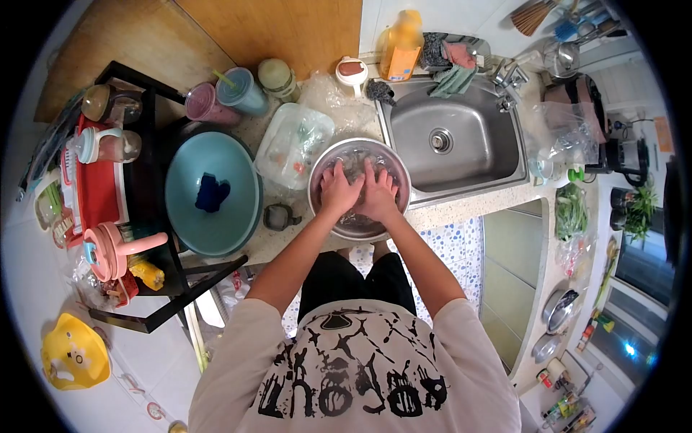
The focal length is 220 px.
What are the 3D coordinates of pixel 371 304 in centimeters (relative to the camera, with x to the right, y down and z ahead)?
(8.4, 24.5, 54.7)

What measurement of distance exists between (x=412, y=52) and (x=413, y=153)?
1.430ft

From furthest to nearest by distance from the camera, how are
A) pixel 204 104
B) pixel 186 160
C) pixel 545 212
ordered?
pixel 545 212 > pixel 186 160 > pixel 204 104

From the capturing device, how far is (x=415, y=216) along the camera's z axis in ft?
2.094

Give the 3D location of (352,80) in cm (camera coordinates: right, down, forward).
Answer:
(3.1, -31.4, 47.0)

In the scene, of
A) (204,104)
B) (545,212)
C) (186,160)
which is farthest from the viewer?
(545,212)

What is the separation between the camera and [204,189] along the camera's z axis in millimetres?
598

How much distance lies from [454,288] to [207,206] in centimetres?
69.9

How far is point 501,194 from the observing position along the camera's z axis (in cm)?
62.0

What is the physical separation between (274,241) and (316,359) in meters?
0.439

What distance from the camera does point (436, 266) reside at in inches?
15.58

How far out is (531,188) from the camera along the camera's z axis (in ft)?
1.981

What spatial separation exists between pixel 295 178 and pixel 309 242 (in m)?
0.237

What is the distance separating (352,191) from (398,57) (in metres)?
0.363

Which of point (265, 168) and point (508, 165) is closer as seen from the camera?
point (265, 168)

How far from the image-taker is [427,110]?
2.529 feet

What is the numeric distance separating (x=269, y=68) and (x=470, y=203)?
2.232 ft

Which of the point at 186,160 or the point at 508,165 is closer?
the point at 186,160

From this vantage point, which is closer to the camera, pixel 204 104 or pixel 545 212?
pixel 204 104

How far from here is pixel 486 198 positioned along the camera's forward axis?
2.042ft

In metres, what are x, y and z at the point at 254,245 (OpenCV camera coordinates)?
(-0.268, 0.107, 0.661)

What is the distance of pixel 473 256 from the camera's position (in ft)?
4.727

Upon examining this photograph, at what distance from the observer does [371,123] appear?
60.1 centimetres
